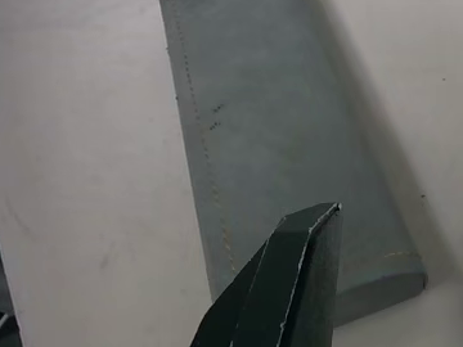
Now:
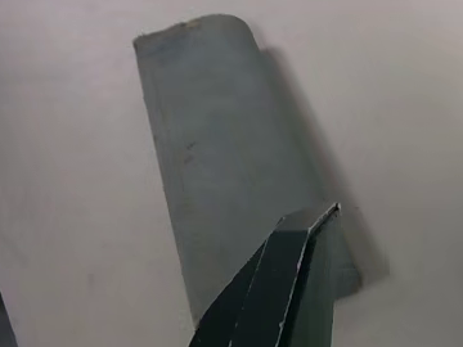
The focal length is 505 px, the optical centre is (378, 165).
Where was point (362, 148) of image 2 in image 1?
[425, 114]
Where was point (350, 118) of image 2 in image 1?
[410, 78]
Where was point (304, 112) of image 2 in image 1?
[354, 69]
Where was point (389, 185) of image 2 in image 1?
[459, 162]
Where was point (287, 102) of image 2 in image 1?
[334, 56]
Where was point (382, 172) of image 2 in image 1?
[450, 146]
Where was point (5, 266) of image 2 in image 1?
[8, 243]
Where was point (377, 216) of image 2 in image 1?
[444, 200]
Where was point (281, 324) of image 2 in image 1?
on the gripper
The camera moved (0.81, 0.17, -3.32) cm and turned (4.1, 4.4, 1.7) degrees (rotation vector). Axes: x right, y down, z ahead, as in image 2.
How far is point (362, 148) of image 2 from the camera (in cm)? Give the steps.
In image 1: (425, 114)
Lens distortion: small
With the camera's turn undone = (425, 114) rotated by (-4.1, -4.4, -1.7) degrees = (385, 150)
Disparity in x = 385 - 362 = 23 px
Pixels from centre = 385 - 378 = 7 px
Depth = (focal length × move right - pixels from centre × move ahead) / disparity = (505 × 0.81 - 7 × (-3.32)) / 23 = (409.05 - (-23.24)) / 23 = 432.29 / 23 = 18.8 cm
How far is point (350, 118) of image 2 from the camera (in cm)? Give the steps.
In image 1: (410, 78)
Lens distortion: small
With the camera's turn undone = (410, 78) rotated by (-4.1, -4.4, -1.7) degrees = (369, 115)
Disparity in x = 369 - 350 = 19 px
Pixels from centre = 369 - 378 = -9 px
Depth = (focal length × move right - pixels from centre × move ahead) / disparity = (505 × 0.81 - (-9) × (-3.32)) / 19 = (409.05 - 29.88) / 19 = 379.17 / 19 = 20.0 cm
